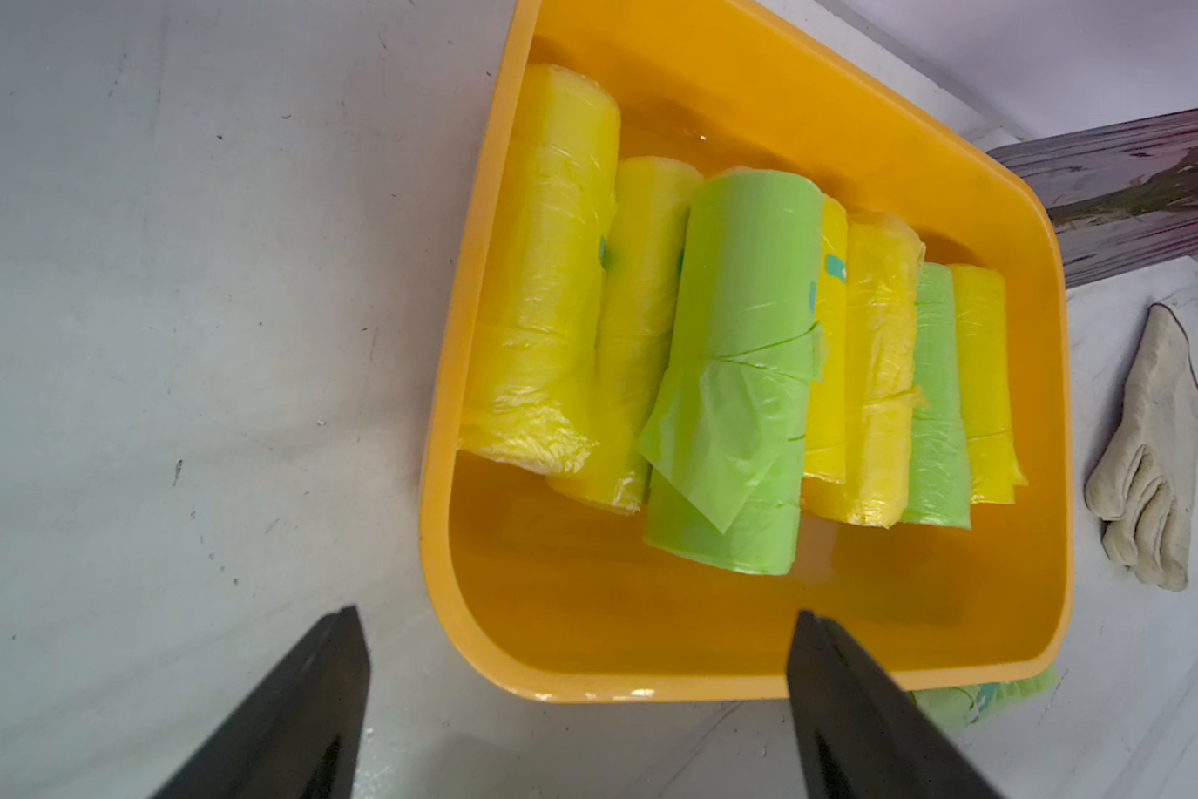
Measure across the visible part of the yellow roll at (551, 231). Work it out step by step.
Actual span ~ 13.2 cm
Opposite edges: (522, 466), (571, 72)
Apparent span = sqrt((571 - 522)**2 + (466 - 72)**2) = 397 px
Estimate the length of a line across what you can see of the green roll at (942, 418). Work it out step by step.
Actual span ~ 12.5 cm
Opposite edges: (935, 525), (952, 278)
Apparent span = sqrt((952 - 935)**2 + (525 - 278)**2) = 248 px
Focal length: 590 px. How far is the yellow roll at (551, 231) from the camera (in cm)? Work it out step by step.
Depth = focal length * actual span / apparent span = 590 * 13.2 / 397 = 19.6 cm
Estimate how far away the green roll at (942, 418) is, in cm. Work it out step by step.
Depth = focal length * actual span / apparent span = 590 * 12.5 / 248 = 29.7 cm
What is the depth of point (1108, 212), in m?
0.354
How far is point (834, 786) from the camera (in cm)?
8.3
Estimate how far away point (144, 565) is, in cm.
18.1
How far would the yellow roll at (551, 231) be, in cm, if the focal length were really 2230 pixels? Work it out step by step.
Depth = focal length * actual span / apparent span = 2230 * 13.2 / 397 = 74.1 cm
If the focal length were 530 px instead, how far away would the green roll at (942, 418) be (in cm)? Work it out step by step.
Depth = focal length * actual span / apparent span = 530 * 12.5 / 248 = 26.7 cm
